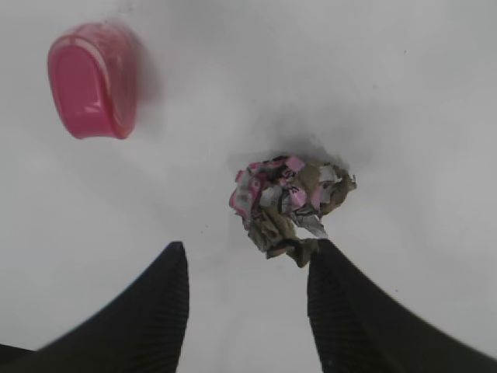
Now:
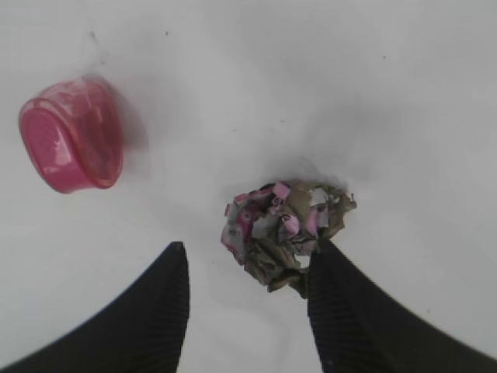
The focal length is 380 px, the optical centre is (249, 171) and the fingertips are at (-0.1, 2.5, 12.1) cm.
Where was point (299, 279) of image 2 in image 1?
[296, 249]
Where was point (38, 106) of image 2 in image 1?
[74, 44]
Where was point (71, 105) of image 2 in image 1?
[105, 48]
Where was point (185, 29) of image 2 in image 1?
out of view
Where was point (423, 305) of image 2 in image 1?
[394, 284]
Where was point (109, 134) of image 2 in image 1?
[128, 84]
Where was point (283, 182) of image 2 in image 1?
[297, 156]
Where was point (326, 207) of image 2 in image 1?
[330, 185]
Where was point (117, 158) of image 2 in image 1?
[133, 109]
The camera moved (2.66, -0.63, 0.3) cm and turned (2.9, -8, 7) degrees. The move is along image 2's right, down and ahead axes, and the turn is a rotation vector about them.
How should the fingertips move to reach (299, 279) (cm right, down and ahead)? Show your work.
Same point in image 1: (296, 249)
Lens distortion: small
Corrected for the turn = (296, 249) rotated by (-2.9, 8, -7) degrees = (363, 262)
Parallax in x = 363 - 299 = 64 px
Pixels from centre = 363 - 249 = 114 px
Depth = (focal length * move right - pixels from centre * move ahead) / parallax = (380 * 2.66 - 114 * 0.3) / 64 = (1010.8 - 34.2) / 64 = 976.6 / 64 = 15.3 cm
Right of the camera = (x - centre x) * depth / focal length = (299 - 249) * 15.3 / 380 = 2.0 cm
Down from the camera = (y - centre y) * depth / focal length = (279 - 171) * 15.3 / 380 = 4.3 cm
Offset = (right, down, depth) - fingertips = (2.0, 4.3, 15.3) - (-0.1, 2.5, 12.1) = (2.1, 1.8, 3.2) cm
Is that point where the fingertips would close? no
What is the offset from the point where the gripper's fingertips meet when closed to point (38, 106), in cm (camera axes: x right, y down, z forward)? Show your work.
Same point in image 1: (74, 44)
Lens distortion: small
Corrected for the turn = (74, 44) rotated by (-2.9, 8, -7) degrees = (125, 89)
Parallax in x = 125 - 38 = 87 px
Pixels from centre = 125 - 249 = -124 px
Depth = (focal length * move right - pixels from centre * move ahead) / parallax = (380 * 2.66 - (-124) * 0.3) / 87 = (1010.8 - (-37.2)) / 87 = 1048 / 87 = 12.0 cm
Right of the camera = (x - centre x) * depth / focal length = (38 - 249) * 12.0 / 380 = -6.7 cm
Down from the camera = (y - centre y) * depth / focal length = (106 - 171) * 12.0 / 380 = -2.1 cm
Offset = (right, down, depth) - fingertips = (-6.7, -2.1, 12.0) - (-0.1, 2.5, 12.1) = (-6.6, -4.6, -0.1) cm
Is that point where the fingertips would close? no
